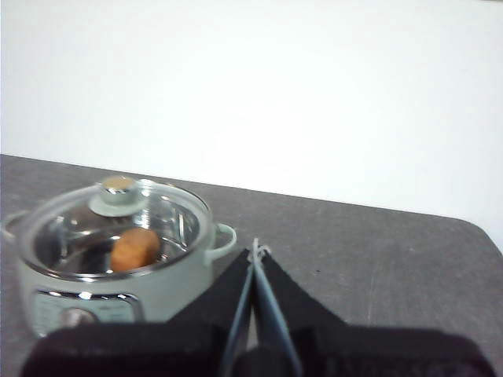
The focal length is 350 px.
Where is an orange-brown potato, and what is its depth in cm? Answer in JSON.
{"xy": [134, 247], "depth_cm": 48.2}
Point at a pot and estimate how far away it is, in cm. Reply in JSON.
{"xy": [176, 294], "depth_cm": 42.0}
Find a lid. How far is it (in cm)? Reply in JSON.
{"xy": [118, 212], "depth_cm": 43.9}
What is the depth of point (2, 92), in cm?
87.7
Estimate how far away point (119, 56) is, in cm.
79.1
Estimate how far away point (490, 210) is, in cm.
80.1
